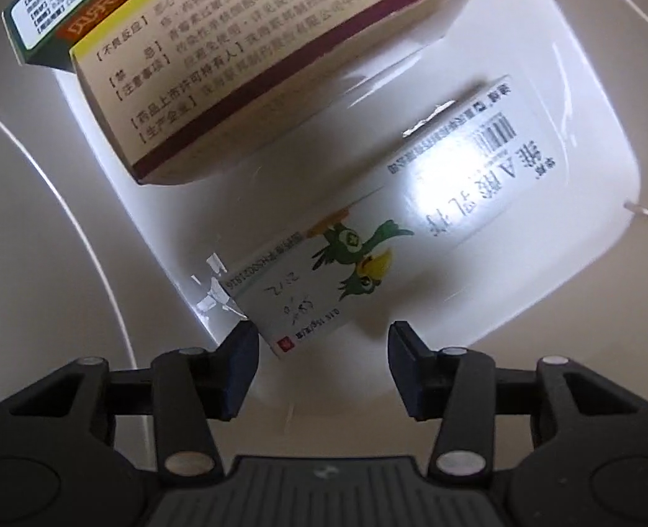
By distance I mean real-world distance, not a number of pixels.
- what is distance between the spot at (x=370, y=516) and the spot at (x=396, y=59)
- around 0.151 m
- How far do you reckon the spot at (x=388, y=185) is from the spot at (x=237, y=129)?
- around 0.056 m
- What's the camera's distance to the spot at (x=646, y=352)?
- around 0.126 m
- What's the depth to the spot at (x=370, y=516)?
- around 0.051 m
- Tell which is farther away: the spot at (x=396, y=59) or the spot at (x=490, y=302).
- the spot at (x=490, y=302)
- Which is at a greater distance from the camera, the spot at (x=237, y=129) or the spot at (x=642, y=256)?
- the spot at (x=642, y=256)
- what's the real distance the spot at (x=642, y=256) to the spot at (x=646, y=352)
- around 0.053 m
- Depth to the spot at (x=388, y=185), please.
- around 0.151 m
